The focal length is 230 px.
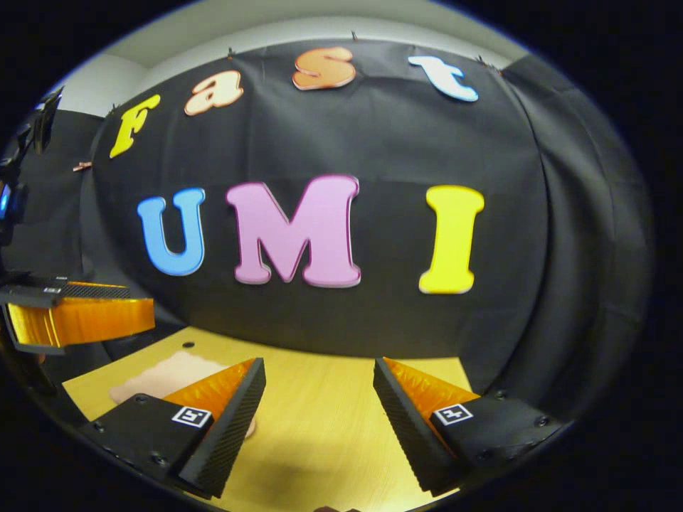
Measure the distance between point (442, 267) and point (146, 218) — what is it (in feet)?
3.109

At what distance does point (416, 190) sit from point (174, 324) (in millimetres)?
1061

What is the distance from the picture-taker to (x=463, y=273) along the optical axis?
545 millimetres

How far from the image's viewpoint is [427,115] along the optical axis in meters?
0.484

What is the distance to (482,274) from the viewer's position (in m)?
0.543

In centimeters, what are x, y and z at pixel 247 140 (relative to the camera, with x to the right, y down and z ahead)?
(-25.7, -38.0, 52.9)

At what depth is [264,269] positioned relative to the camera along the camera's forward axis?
589mm

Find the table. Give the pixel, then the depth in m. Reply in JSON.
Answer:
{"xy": [312, 434], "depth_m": 0.354}

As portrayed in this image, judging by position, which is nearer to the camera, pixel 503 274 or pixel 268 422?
pixel 268 422

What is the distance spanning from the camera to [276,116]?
1.688 feet

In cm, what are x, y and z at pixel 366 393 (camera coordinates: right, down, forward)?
(8.1, 41.8, 50.5)

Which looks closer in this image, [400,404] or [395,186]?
[400,404]

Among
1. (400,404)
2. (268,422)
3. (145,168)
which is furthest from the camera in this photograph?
(145,168)

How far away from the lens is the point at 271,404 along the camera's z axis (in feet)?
1.459

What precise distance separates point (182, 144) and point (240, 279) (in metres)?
0.574

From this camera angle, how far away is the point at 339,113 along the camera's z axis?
50.4cm

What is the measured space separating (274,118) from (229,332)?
82.4cm

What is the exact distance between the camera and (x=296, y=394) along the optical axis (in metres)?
0.499
